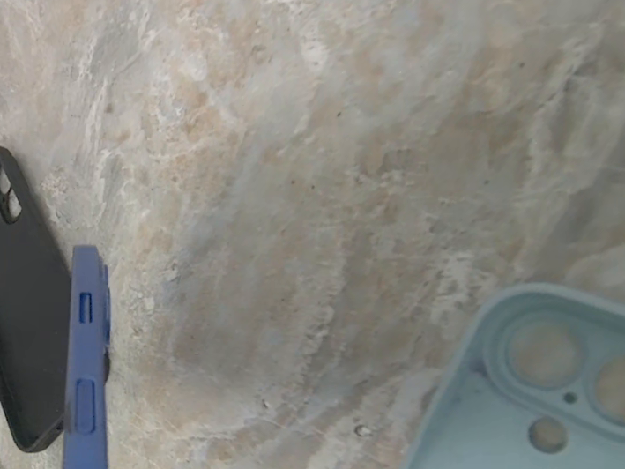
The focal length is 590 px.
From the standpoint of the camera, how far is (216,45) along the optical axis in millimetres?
245

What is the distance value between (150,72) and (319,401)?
0.15 meters

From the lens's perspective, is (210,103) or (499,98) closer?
(499,98)

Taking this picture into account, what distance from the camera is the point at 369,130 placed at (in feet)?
0.69

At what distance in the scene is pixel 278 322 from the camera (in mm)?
211

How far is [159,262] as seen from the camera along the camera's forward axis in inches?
9.53

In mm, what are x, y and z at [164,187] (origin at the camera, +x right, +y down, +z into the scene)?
(-59, -19, 246)

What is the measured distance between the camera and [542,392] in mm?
173

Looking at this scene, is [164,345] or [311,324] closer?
[311,324]

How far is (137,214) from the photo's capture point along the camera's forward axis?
25.2 cm

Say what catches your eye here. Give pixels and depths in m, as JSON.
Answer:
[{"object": "navy case", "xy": [91, 464], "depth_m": 0.088}]

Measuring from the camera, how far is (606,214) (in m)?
0.18

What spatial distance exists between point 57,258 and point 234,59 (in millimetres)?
116

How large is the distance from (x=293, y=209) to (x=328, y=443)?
73mm

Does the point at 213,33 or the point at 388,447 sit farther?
the point at 213,33

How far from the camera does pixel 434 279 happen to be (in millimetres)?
191

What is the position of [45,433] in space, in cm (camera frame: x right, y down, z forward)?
(-12.3, 8.7, 25.7)

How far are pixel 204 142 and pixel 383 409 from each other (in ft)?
0.38
